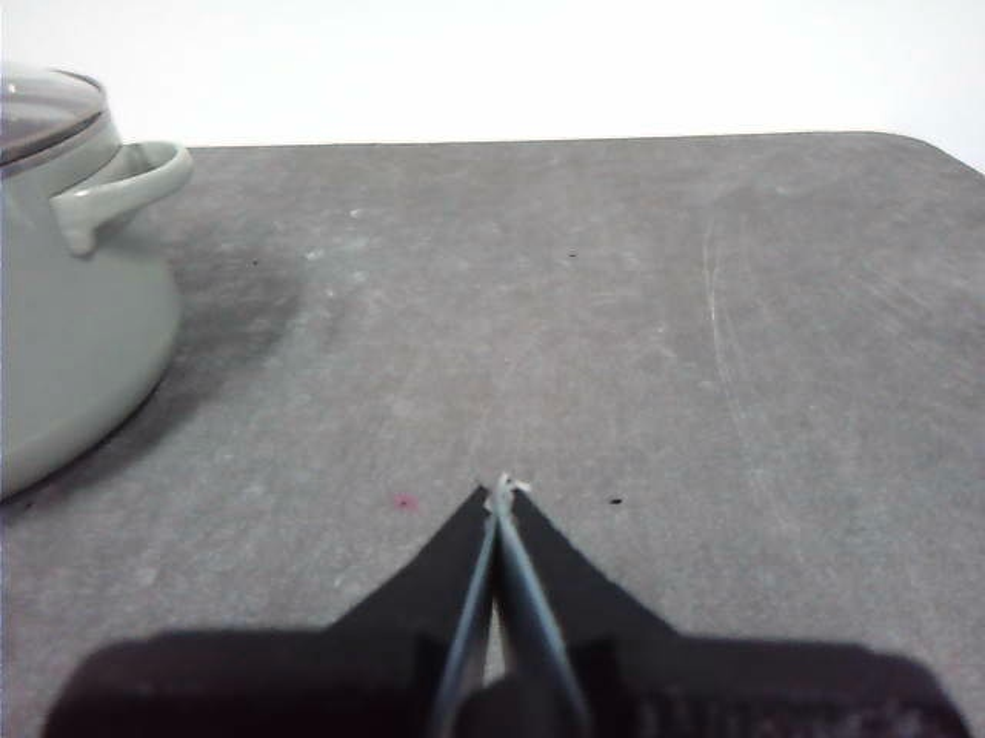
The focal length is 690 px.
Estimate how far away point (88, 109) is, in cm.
28.7
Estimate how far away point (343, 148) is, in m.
0.70
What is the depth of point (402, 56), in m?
0.67
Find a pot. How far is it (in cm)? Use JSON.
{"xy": [76, 294], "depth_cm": 27.9}
